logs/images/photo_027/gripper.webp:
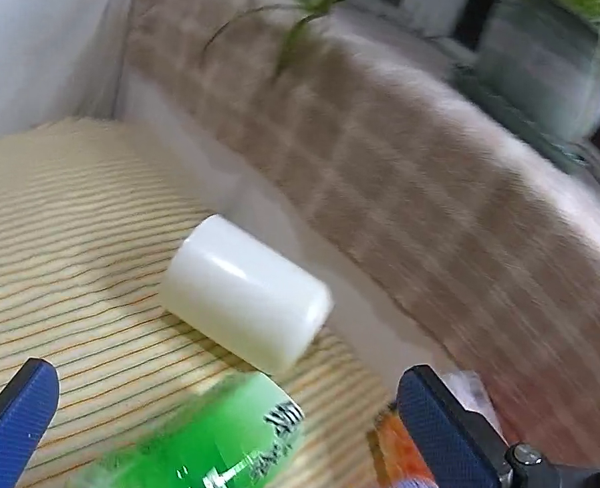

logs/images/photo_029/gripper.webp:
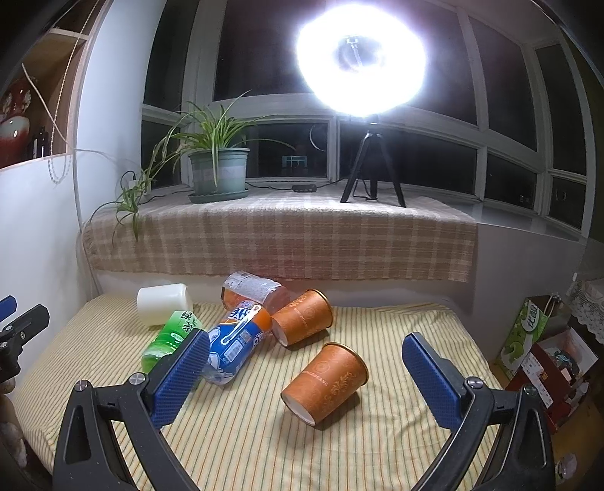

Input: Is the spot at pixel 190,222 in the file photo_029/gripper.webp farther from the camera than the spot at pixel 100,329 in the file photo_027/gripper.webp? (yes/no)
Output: Yes.
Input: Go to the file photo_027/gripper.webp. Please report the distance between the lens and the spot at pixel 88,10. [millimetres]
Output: 363
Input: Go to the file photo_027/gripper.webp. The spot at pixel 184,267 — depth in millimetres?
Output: 237
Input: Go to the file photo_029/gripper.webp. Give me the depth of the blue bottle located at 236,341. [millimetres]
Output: 278
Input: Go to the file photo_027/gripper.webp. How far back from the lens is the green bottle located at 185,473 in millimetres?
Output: 142
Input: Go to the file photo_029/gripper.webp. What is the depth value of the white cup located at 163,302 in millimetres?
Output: 348
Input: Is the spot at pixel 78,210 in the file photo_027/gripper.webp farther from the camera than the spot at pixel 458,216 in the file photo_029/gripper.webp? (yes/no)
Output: No.
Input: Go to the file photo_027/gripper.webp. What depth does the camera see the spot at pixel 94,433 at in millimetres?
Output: 186
